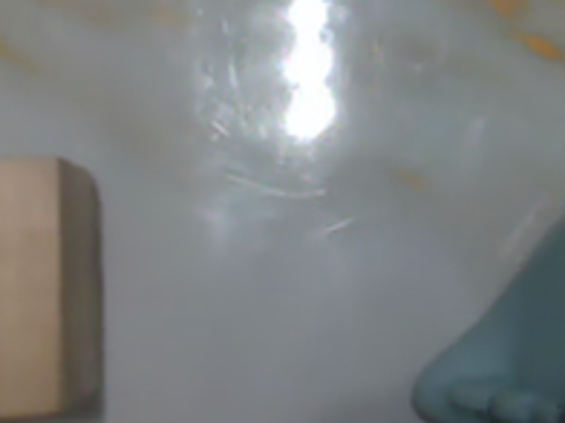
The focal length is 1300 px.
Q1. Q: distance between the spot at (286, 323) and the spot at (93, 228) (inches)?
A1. About 2.0 inches

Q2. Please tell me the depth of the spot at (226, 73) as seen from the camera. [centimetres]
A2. About 31.9 centimetres

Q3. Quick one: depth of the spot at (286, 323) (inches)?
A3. About 12.4 inches

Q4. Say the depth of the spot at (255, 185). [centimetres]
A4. About 31.8 centimetres

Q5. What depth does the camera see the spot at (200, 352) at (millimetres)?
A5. About 316 millimetres

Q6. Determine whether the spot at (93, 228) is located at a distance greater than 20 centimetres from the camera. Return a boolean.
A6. True

